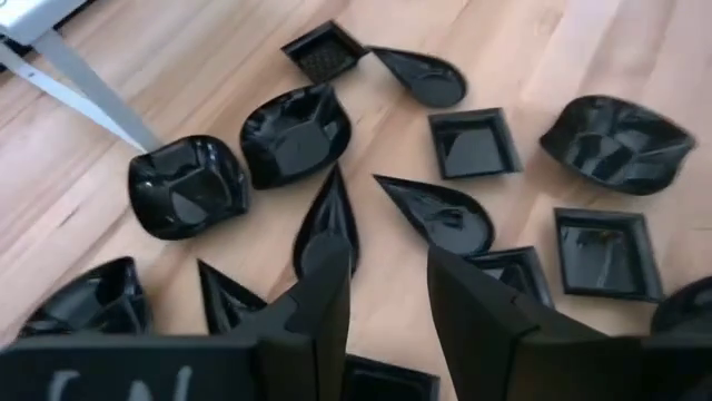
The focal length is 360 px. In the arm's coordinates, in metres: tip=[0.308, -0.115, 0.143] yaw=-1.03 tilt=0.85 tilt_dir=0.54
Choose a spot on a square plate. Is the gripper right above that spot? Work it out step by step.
Square plate: pixel (609, 269)
Spot straight below the gripper: (373, 341)
Offset right in the picture ≈ 0.164 m
Offset up in the picture ≈ 0.045 m
Picture right, in the arm's axes = (cos(yaw), sin(yaw)) = (cos(-1.03), sin(-1.03)) = (0.515, -0.857)
Picture up, in the arm's axes = (-sin(yaw), cos(yaw)) = (0.857, 0.515)
Move = offset right × picture right + offset up × picture up = 0.164 × (0.515, -0.857) + 0.045 × (0.857, 0.515) = (0.123, -0.117) m
New position = tip + move = (0.308, -0.115) + (0.123, -0.117) = (0.431, -0.232) m
Length of the move = √(0.123² + (-0.117)²) = 0.170 m
Lined up (within 0.02 m)? 0.170 ≥ 0.02, so no
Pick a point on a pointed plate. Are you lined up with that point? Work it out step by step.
Pointed plate: pixel (446, 215)
Spot straight below the gripper: (373, 341)
Offset right in the picture ≈ 0.055 m
Offset up in the picture ≈ 0.085 m
Picture right, in the arm's axes = (cos(yaw), sin(yaw)) = (cos(-1.03), sin(-1.03)) = (0.515, -0.857)
Picture up, in the arm's axes = (-sin(yaw), cos(yaw)) = (0.857, 0.515)
Move = offset right × picture right + offset up × picture up = 0.055 × (0.515, -0.857) + 0.085 × (0.857, 0.515) = (0.101, -0.003) m
New position = tip + move = (0.308, -0.115) + (0.101, -0.003) = (0.409, -0.118) m
Length of the move = √(0.101² + (-0.003)²) = 0.101 m
Lined up (within 0.02 m)? 0.101 ≥ 0.02, so no
